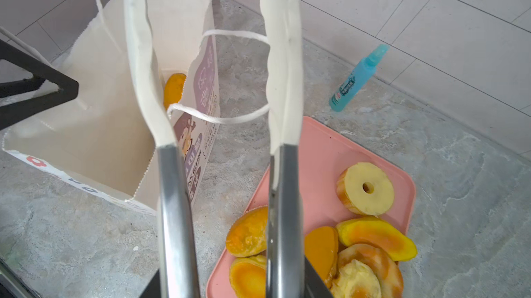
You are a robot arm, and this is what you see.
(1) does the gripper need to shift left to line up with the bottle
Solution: no
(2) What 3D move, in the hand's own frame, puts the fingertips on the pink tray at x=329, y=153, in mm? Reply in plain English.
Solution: In the end effector's own frame, reaching the pink tray at x=329, y=153 takes a move of 202 mm right, 167 mm down and 343 mm forward.
